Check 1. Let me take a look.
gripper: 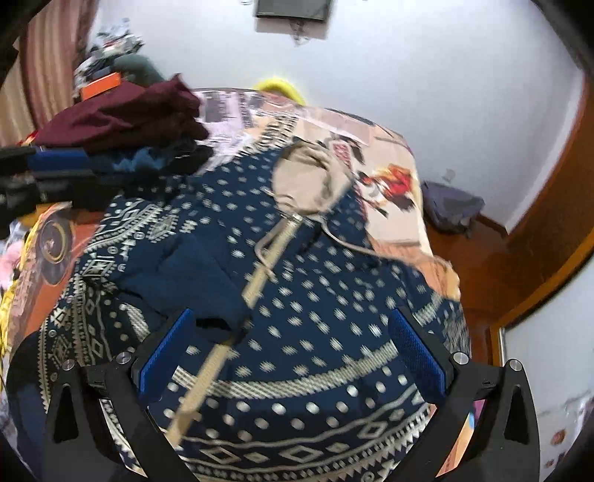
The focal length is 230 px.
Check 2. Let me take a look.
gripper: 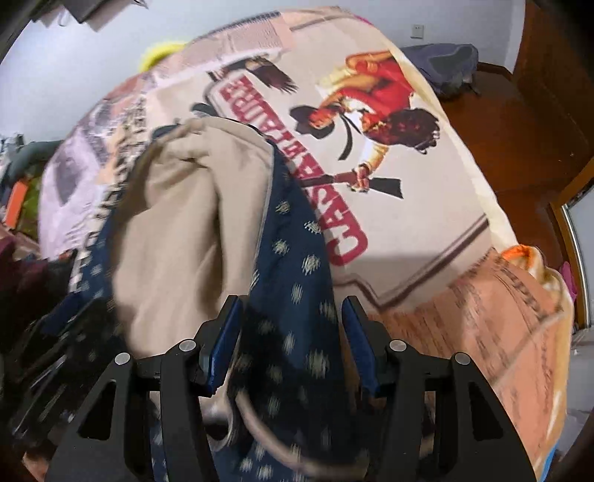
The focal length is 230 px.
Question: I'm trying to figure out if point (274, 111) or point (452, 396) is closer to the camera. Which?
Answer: Point (452, 396) is closest.

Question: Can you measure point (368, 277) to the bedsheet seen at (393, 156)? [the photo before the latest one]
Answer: It's about 0.461 metres.

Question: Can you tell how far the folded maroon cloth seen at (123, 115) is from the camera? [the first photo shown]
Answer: Looks like 0.205 metres.

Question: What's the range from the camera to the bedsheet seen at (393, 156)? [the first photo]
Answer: About 0.572 metres.

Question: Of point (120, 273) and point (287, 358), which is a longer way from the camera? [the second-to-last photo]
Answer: Point (120, 273) sits farther back.

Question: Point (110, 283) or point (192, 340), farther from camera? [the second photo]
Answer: Probably point (110, 283).

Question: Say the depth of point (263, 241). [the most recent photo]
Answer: It's roughly 0.127 metres from the lens.

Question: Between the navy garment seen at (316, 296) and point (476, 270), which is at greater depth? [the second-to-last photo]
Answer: The more distant is point (476, 270).

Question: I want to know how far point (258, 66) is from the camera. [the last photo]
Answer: Approximately 0.222 metres.

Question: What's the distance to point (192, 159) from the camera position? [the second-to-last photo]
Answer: Depth: 0.356 metres.

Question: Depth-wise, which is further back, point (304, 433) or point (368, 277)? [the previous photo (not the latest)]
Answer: Point (368, 277) is the farther one.

